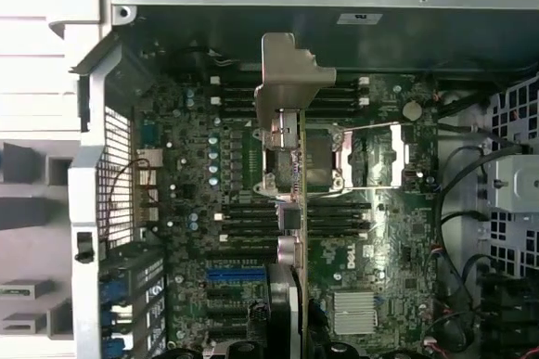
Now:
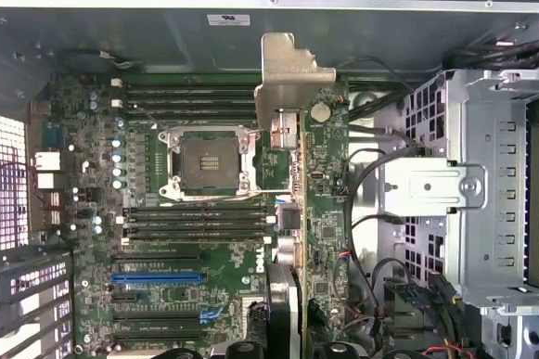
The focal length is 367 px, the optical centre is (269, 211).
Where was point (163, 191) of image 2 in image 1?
[257, 188]
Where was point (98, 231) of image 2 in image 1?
[194, 228]
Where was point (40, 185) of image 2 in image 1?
[141, 182]
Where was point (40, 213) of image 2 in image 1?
[139, 210]
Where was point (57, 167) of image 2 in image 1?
[160, 164]
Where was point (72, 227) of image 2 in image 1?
[169, 224]
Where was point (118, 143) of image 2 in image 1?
[215, 140]
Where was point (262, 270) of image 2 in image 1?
[352, 266]
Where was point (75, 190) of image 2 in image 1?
[173, 187]
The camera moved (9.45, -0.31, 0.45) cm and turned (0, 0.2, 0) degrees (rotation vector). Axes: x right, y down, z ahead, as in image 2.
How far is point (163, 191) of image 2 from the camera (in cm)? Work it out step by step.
Same point in image 1: (257, 188)
Lens distortion: small
Corrected for the turn = (257, 188) rotated by (0, -0.2, 0) degrees = (256, 188)
Shift in x = 256 - 163 = 93 px
Pixels from centre = 256 - 269 = -13 px
Depth = (focal length · move right - pixels from centre · move ahead) / shift = (367 · 9.45 - (-13) · 0.45) / 93 = (3468.15 - (-5.85)) / 93 = 3474 / 93 = 37.4 cm
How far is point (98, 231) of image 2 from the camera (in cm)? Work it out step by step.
Same point in image 1: (194, 228)
Lens distortion: small
Corrected for the turn = (194, 228) rotated by (0, -0.2, 0) degrees = (193, 228)
Shift in x = 193 - 98 = 95 px
Pixels from centre = 193 - 269 = -76 px
Depth = (focal length · move right - pixels from centre · move ahead) / shift = (367 · 9.45 - (-76) · 0.45) / 95 = (3468.15 - (-34.2)) / 95 = 3502.35 / 95 = 36.9 cm
